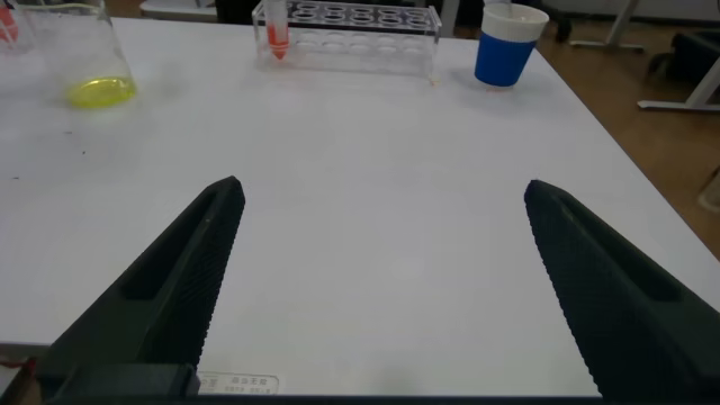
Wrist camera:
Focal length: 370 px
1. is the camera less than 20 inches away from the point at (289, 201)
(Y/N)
Y
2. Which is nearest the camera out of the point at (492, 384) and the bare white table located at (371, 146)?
The point at (492, 384)
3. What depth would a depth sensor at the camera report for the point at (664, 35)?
115.7 inches
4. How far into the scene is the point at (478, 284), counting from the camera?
10.6 inches
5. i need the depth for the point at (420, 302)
10.1 inches
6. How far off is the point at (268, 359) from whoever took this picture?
8.7 inches
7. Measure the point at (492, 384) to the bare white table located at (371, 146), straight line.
9.7 inches
